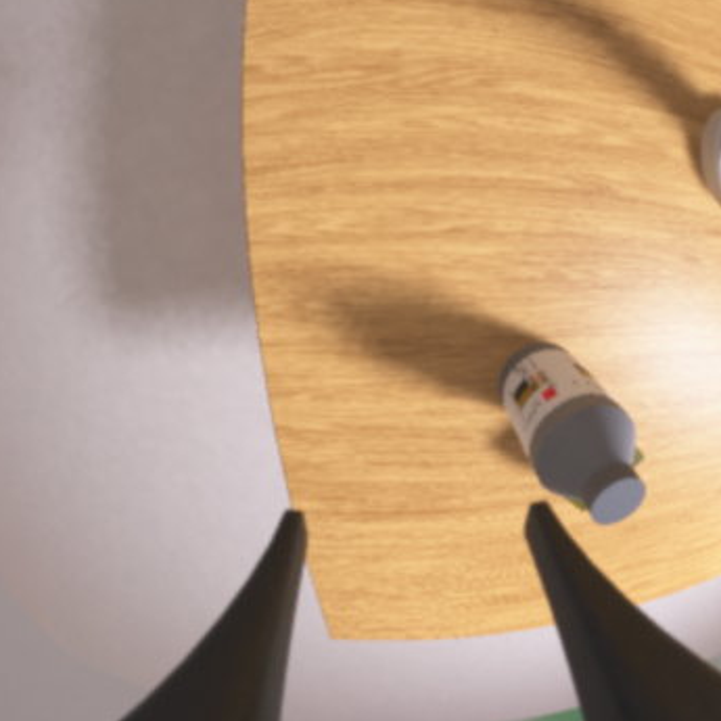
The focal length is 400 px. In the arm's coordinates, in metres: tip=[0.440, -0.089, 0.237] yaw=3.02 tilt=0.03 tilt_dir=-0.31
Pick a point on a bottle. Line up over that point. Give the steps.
Bottle: pixel (573, 431)
Spot straight below the gripper: (405, 314)
Offset right in the picture ≈ 0.081 m
Offset up in the picture ≈ -0.029 m
Picture right, in the arm's axes = (cos(yaw), sin(yaw)) = (cos(3.02), sin(3.02)) = (-0.993, 0.121)
Picture up, in the arm's axes = (-sin(yaw), cos(yaw)) = (-0.121, -0.993)
Move = offset right * picture right + offset up * picture up = 0.081 * (-0.993, 0.121) + (-0.029) * (-0.121, -0.993) = (-0.077, 0.039) m
New position = tip + move = (0.440, -0.089) + (-0.077, 0.039) = (0.363, -0.050) m
Distance to move = sqrt((-0.077)^2 + 0.039^2) = 0.086 m
Lined up to begin with (within 0.02 m)? 0.086 >= 0.02, so no
